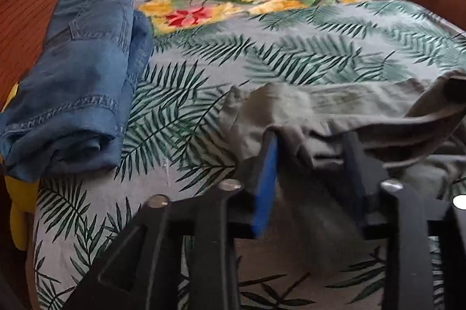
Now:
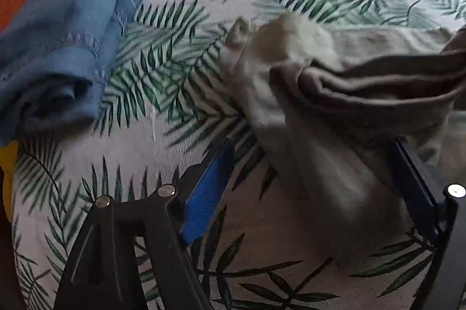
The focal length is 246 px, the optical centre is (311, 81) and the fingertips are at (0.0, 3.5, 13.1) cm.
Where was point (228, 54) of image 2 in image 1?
[225, 117]
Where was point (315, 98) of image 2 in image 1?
[291, 154]
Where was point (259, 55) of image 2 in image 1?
[250, 118]
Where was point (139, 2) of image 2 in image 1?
[145, 63]
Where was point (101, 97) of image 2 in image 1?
[121, 148]
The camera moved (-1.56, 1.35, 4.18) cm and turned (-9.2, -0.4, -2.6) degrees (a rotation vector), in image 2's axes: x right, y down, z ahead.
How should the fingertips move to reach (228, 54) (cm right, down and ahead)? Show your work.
Same point in image 1: (225, 117)
Lens distortion: too large to triangulate
Estimated depth ≈ 16.6 cm
Right of the camera ≈ -5.9 cm
Down from the camera ≈ -1.9 cm
From the fingertips = (right, down, depth) − fingertips = (-5.9, -1.9, 16.6) − (0.0, 3.5, 13.1) = (-5.9, -5.4, 3.5) cm
Between the fingers? no
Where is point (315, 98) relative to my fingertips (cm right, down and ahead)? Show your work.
Same point in image 1: (291, 154)
Lens distortion: small
Without the rotation = (291, 154) rotated by (9.2, 0.4, 2.6) degrees = (291, 112)
Disparity in x = 291 − 315 = -24 px
Pixels from centre = 291 − 311 = -20 px
Depth = (focal length × move right − pixels from centre × move ahead) ÷ disparity = (246 × (-1.56) − (-20) × 4.18) ÷ (-24) = (-383.76 − (-83.6)) ÷ (-24) = -300.16 ÷ (-24) = 12.5 cm
Right of the camera = (x − centre x) × depth ÷ focal length = (315 − 311) × 12.5 ÷ 246 = 0.2 cm
Down from the camera = (y − centre y) × depth ÷ focal length = (98 − 81) × 12.5 ÷ 246 = 0.9 cm
From the fingertips = (right, down, depth) − fingertips = (0.2, 0.9, 12.5) − (0.0, 3.5, 13.1) = (0.2, -2.6, -0.6) cm
Between the fingers? no
